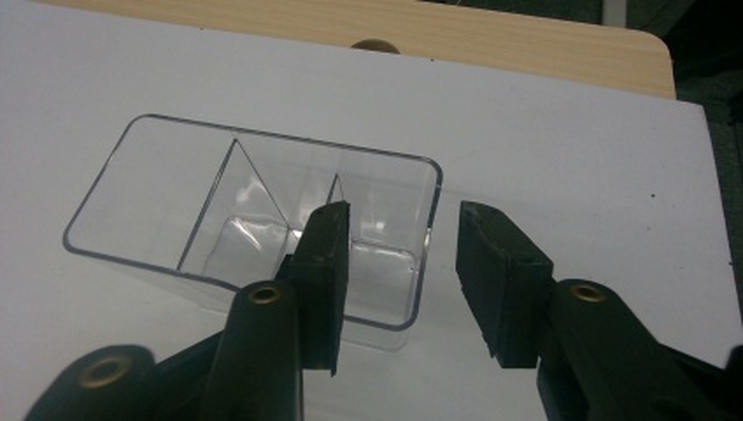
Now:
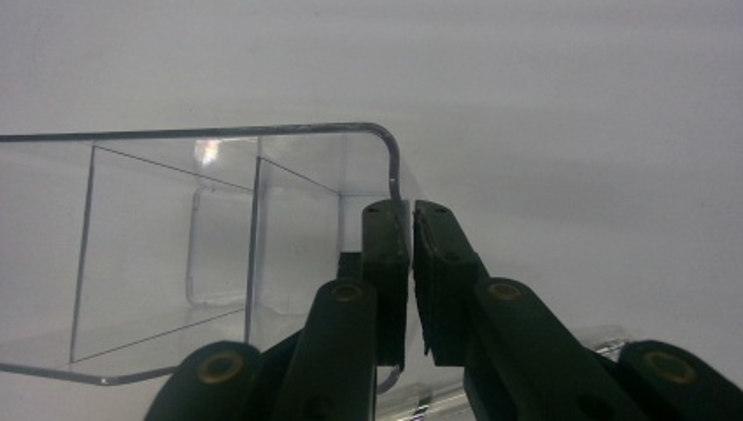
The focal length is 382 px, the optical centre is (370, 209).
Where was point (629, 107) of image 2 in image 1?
hidden
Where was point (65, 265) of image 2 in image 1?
out of view
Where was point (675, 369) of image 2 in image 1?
on the gripper
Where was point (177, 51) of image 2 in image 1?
[30, 154]
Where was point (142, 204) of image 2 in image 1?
out of view
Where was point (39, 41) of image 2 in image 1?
out of view
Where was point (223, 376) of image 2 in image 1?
on the gripper
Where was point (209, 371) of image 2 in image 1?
on the gripper
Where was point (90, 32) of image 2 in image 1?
out of view
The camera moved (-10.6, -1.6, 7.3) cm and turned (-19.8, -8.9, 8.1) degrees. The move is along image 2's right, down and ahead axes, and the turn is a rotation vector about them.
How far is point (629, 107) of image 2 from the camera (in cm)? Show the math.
Match in image 1: hidden, so can't triangulate
Estimated depth ≈ 16.1 cm
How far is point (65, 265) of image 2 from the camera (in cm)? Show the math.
Match in image 1: out of view, so can't triangulate
Estimated depth ≈ 22.7 cm
